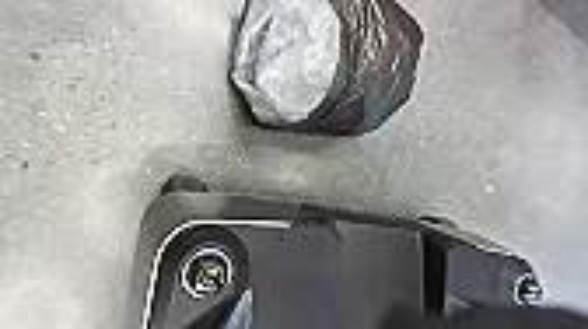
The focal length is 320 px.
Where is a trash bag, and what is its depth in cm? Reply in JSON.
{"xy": [327, 57], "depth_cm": 44.4}
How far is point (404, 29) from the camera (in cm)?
53.5
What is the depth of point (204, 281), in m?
0.34
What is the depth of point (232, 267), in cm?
35.7
